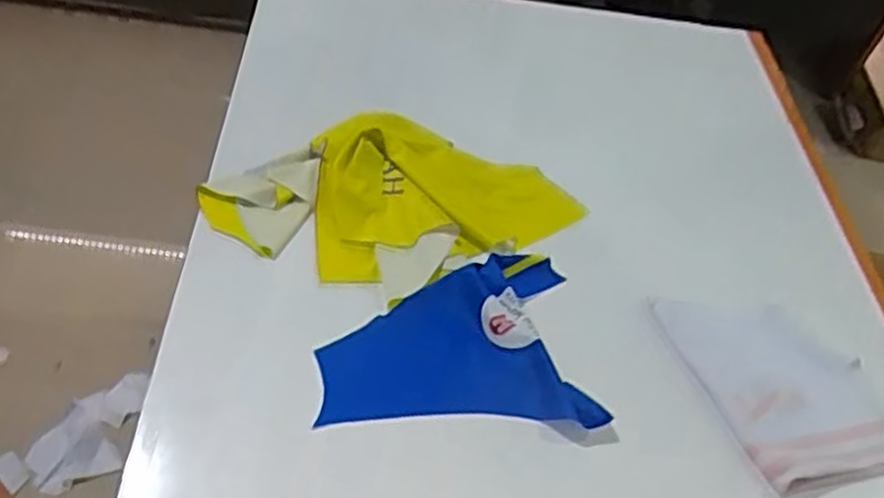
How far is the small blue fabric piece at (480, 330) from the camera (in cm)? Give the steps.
Opposite edges: (316, 417), (611, 417)
Actual size ≈ 29.2 cm
Size in the image = 611 − 316 = 295 px
Focal length ≈ 790 px
Depth = focal length × actual size ÷ size in the image = 790 × 29.2 ÷ 295 = 78.2 cm
